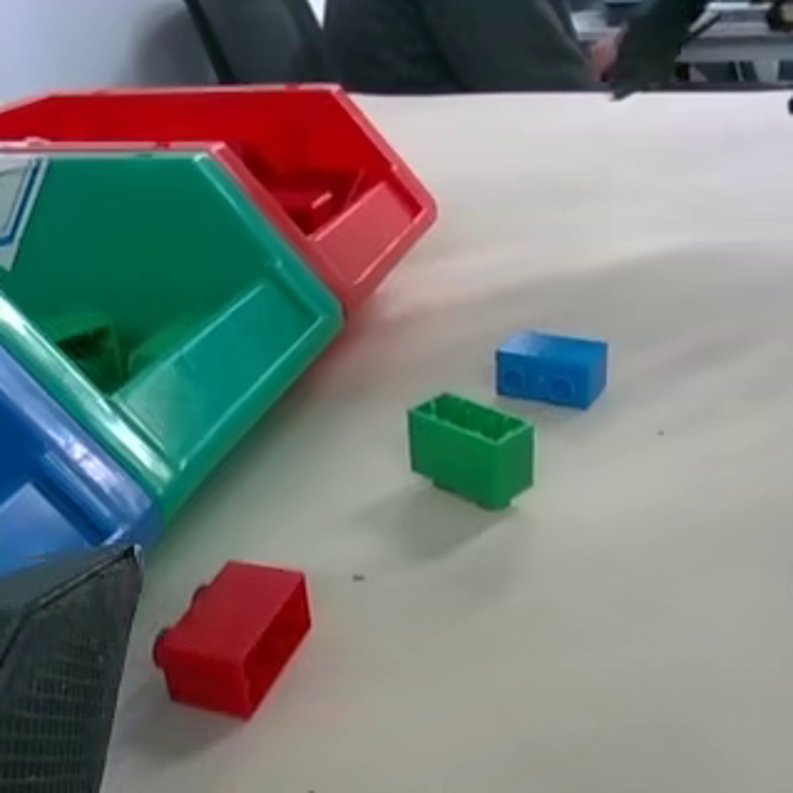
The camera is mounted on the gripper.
> If the green block @ (471, 446) and the red block @ (244, 625) were swept rightward together in the camera's view, which of the red block @ (244, 625) or the green block @ (471, 446) would be at the back, liable to be bumped from behind?
the red block
> To place a cup beside the red block @ (244, 625) on the side away from the blue block @ (543, 369), should it go left or right of the red block @ (244, 625) in the image?
left
> Zoomed in at the top of this image and scrolling down, which of the blue block @ (543, 369) or the red block @ (244, 625) comes into view first?
the blue block
